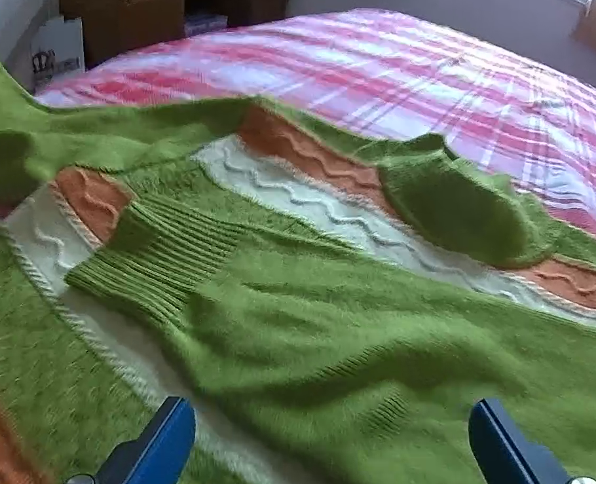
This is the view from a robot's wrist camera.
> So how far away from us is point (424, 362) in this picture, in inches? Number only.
5.5
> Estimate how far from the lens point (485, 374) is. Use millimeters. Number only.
140
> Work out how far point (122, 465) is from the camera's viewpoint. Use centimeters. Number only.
7.2
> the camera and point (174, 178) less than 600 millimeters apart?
Yes.
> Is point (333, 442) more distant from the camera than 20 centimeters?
No.
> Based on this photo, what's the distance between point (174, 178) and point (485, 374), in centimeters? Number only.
20.0
